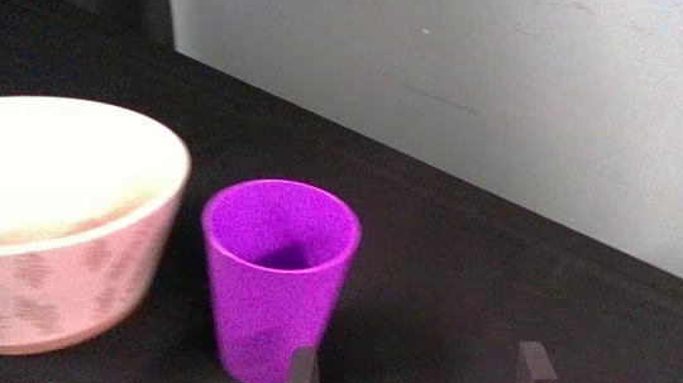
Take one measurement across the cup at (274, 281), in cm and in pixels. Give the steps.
True size ≈ 5.9 cm
Edge pixels: (210, 290), (345, 273)
Size in pixels = √((345 − 210)² + (290 − 273)²) = 136 px
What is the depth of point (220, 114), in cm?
45.7
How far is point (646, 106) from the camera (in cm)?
62.5
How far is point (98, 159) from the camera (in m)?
0.279
